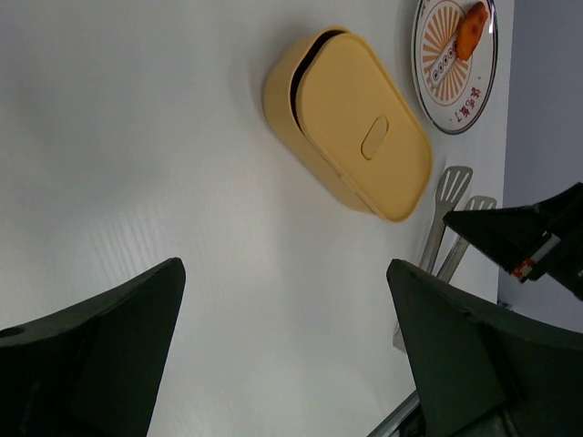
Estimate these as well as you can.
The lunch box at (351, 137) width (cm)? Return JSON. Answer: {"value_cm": 11.1}
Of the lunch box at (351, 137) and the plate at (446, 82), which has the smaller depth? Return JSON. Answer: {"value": "lunch box"}
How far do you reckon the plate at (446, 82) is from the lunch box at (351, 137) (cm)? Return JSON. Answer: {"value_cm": 23.9}
